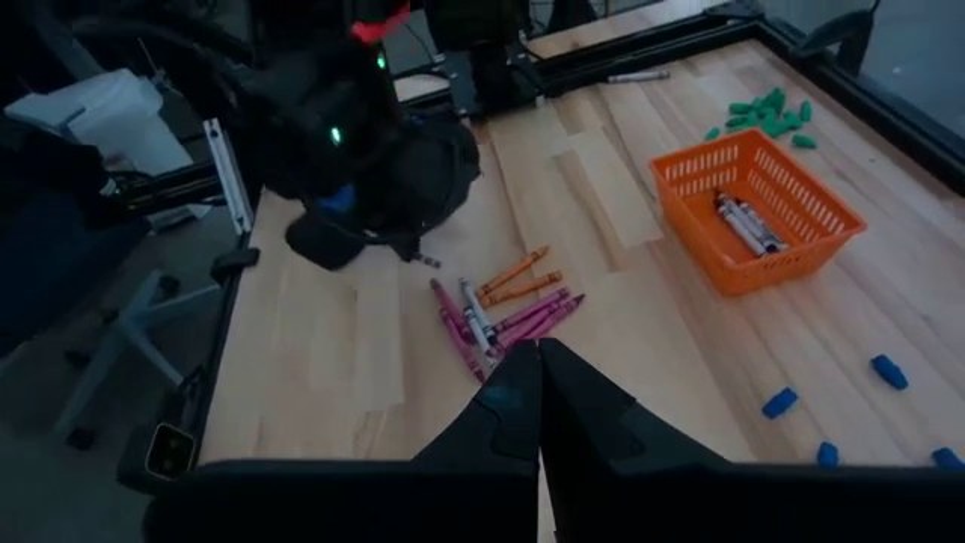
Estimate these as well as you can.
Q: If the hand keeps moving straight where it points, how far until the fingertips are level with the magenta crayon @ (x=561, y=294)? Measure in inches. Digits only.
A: 12.8
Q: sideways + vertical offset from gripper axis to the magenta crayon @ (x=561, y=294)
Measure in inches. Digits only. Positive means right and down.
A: (2.3, 4.8)
